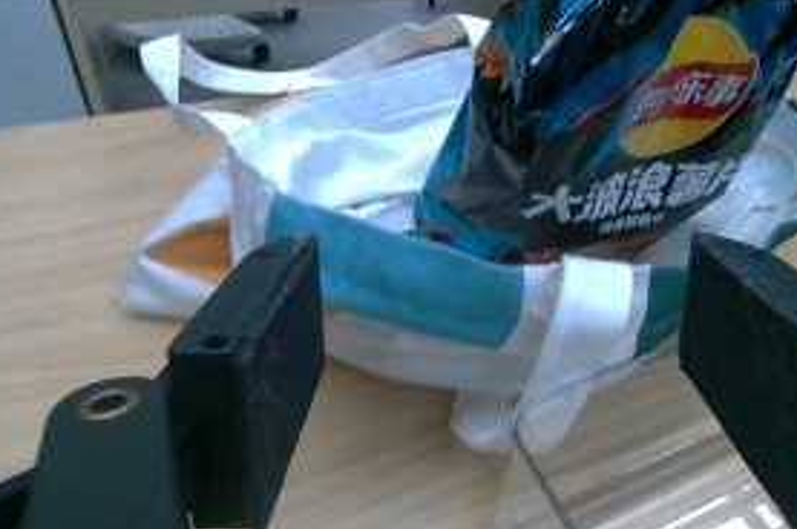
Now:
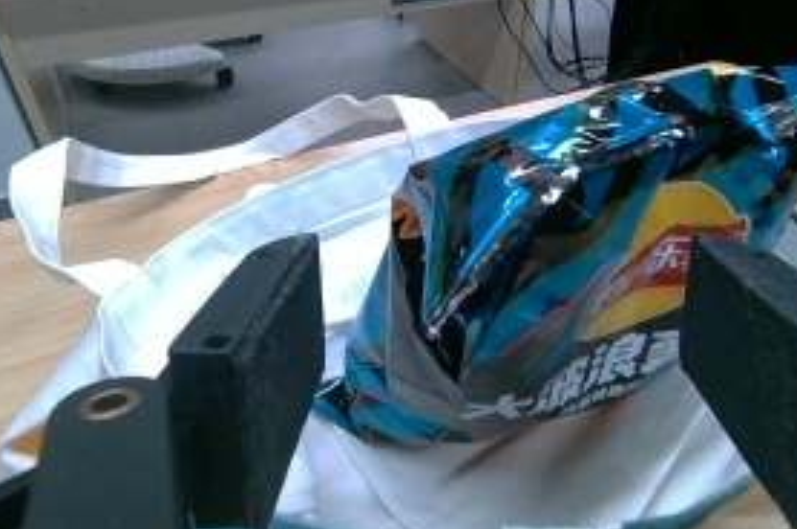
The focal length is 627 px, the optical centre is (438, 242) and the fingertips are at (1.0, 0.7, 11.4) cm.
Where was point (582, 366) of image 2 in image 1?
[620, 183]
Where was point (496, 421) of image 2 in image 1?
[549, 223]
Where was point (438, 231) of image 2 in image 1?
[530, 35]
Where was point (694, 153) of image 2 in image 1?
out of view
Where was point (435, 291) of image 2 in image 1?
[517, 94]
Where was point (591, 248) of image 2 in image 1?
[640, 41]
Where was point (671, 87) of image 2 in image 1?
out of view
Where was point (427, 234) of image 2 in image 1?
[511, 54]
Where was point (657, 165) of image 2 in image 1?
out of view
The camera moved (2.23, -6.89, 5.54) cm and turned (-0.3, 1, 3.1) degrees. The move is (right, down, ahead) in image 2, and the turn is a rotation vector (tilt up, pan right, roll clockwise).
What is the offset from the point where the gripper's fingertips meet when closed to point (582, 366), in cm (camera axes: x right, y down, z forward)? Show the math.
In image 1: (620, 183)
Lens distortion: small
With the camera's turn undone = (620, 183) rotated by (0.3, -1, -3.1) degrees = (605, 171)
Parallax in y = 171 - 366 = -195 px
Pixels from centre = 171 - 242 = -71 px
Depth = (focal length * move down - pixels from centre * move ahead) / parallax = (627 * (-6.89) - (-71) * 5.54) / (-195) = (-4320.03 - (-393.34)) / (-195) = -3926.69 / (-195) = 20.1 cm
Right of the camera = (x - centre x) * depth / focal length = (582 - 438) * 20.1 / 627 = 4.6 cm
Down from the camera = (y - centre y) * depth / focal length = (366 - 242) * 20.1 / 627 = 4.0 cm
From the fingertips = (right, down, depth) - fingertips = (4.6, 4.0, 20.1) - (1.0, 0.7, 11.4) = (3.6, 3.3, 8.7) cm
Between the fingers? no
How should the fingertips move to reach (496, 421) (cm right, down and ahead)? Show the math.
In image 1: (549, 223)
Lens distortion: small
With the camera's turn undone = (549, 223) rotated by (0.3, -1, -3.1) degrees = (536, 214)
Parallax in y = 214 - 421 = -207 px
Pixels from centre = 214 - 242 = -28 px
Depth = (focal length * move down - pixels from centre * move ahead) / parallax = (627 * (-6.89) - (-28) * 5.54) / (-207) = (-4320.03 - (-155.12)) / (-207) = -4164.91 / (-207) = 20.1 cm
Right of the camera = (x - centre x) * depth / focal length = (496 - 438) * 20.1 / 627 = 1.9 cm
Down from the camera = (y - centre y) * depth / focal length = (421 - 242) * 20.1 / 627 = 5.7 cm
From the fingertips = (right, down, depth) - fingertips = (1.9, 5.7, 20.1) - (1.0, 0.7, 11.4) = (0.9, 5.0, 8.7) cm
Between the fingers? no
